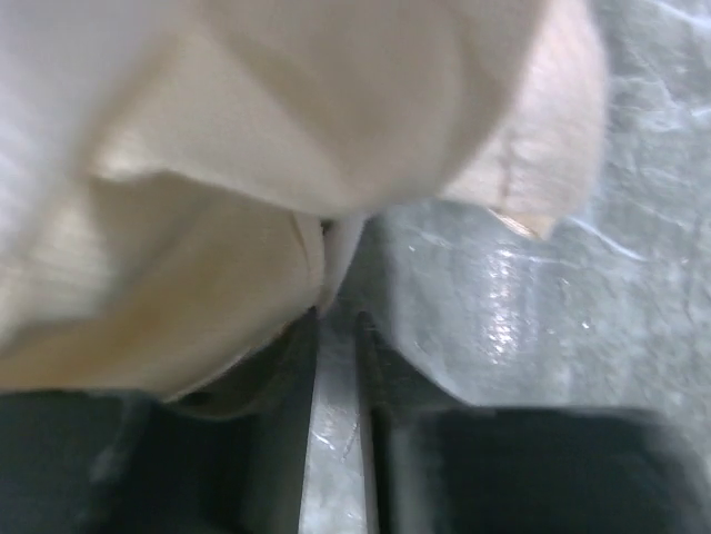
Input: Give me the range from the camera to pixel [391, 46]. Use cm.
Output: approx. 13.2 centimetres
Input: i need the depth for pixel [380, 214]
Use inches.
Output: approx. 5.8 inches
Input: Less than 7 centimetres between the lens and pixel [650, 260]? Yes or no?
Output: no
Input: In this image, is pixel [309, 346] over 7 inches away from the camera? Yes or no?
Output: no
